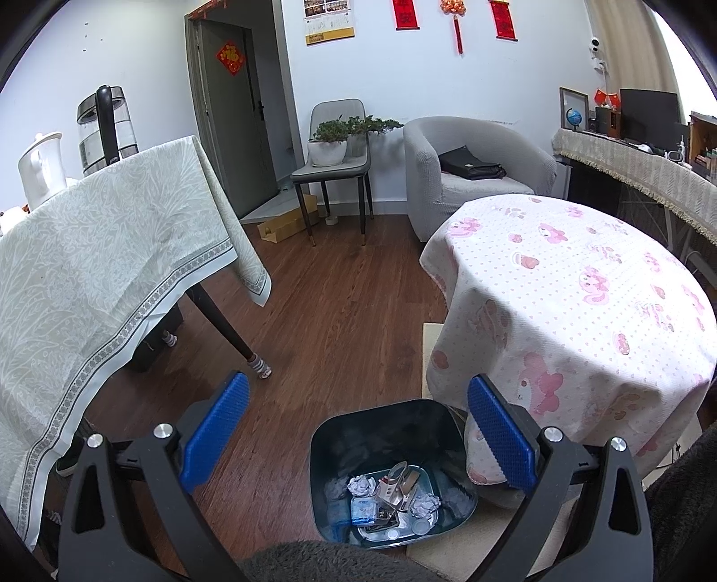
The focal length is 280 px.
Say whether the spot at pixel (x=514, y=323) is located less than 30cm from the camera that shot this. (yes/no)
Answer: Yes
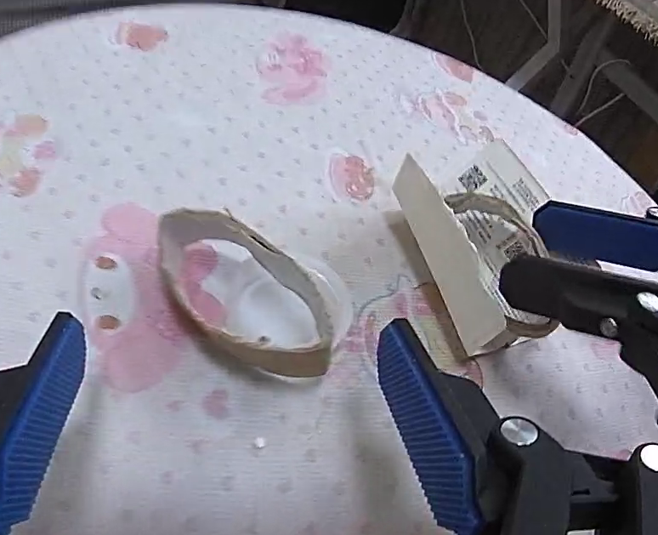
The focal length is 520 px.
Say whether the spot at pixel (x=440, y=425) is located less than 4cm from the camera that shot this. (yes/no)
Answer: No
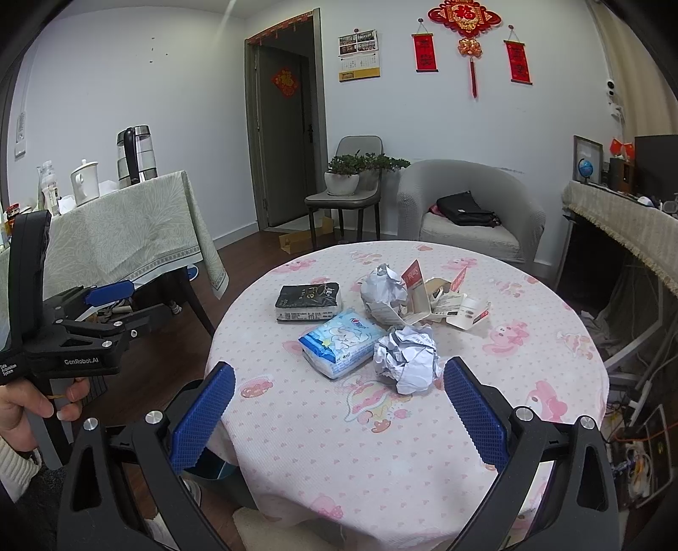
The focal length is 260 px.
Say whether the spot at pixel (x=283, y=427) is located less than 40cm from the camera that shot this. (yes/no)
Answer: Yes
